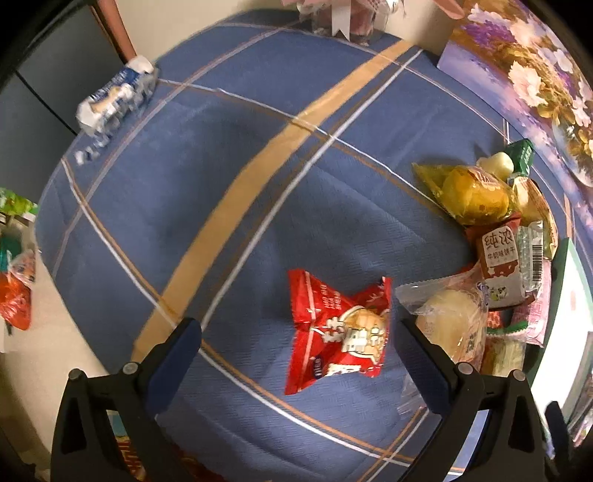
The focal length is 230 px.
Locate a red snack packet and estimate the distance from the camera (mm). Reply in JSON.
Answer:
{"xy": [335, 334], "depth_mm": 101}

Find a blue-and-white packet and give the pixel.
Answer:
(115, 98)

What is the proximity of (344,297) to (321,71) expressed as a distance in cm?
26.4

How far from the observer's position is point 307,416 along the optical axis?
0.407 feet

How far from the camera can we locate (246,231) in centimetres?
15.6

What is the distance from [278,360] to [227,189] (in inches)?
5.07

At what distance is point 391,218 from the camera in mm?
154

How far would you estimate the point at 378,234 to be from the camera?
0.497 ft

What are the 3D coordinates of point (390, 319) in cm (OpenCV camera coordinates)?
(6.1, 4.3, 13.6)

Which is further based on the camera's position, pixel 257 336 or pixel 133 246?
pixel 133 246

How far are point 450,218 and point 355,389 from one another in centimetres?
15.0

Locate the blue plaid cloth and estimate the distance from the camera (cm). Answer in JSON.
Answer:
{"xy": [230, 178], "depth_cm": 16.9}

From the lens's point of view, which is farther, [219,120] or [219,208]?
[219,120]

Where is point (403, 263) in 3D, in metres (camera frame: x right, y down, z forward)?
(0.074, 0.007, 0.145)

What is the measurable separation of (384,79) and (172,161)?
262 mm

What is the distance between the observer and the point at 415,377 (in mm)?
78

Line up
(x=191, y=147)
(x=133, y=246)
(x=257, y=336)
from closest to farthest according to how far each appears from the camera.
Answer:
(x=257, y=336), (x=133, y=246), (x=191, y=147)

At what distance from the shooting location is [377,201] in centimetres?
15.8

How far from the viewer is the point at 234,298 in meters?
0.144

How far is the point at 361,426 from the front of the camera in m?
0.120
